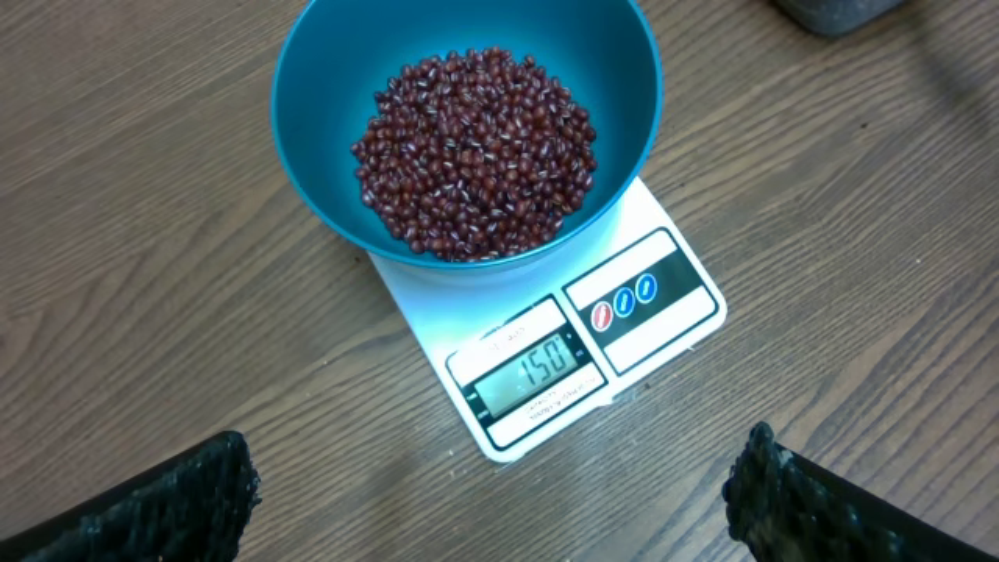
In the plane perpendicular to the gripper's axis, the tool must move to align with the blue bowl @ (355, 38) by seven centimetres left and seven centimetres up.
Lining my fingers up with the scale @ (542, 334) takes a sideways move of two centimetres right.
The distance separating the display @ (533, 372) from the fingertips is seventeen centimetres.
